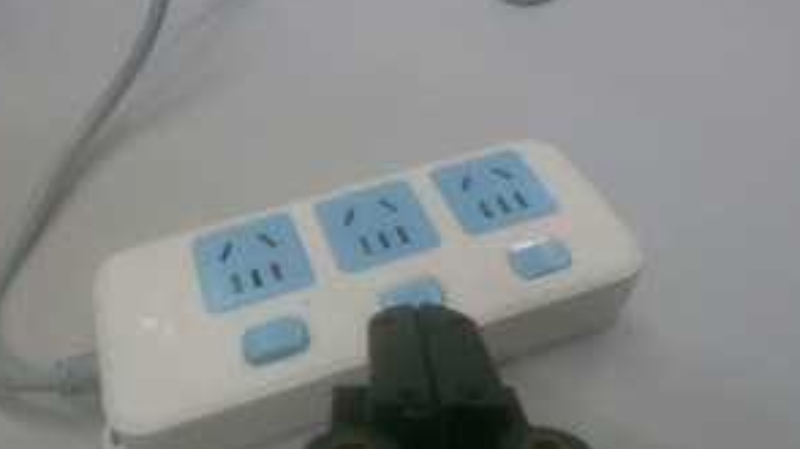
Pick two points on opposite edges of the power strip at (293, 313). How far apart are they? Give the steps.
True span ≈ 16.4 cm
Edges: (104, 377), (607, 209)
Apparent span = √((607 − 104)² + (377 − 209)²) = 530 px
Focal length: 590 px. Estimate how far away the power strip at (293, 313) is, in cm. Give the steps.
Depth = focal length × true span ÷ apparent span = 590 × 16.4 ÷ 530 = 18.3 cm
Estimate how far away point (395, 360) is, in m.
0.092
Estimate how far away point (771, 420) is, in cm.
18.0
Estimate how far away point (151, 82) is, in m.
0.303
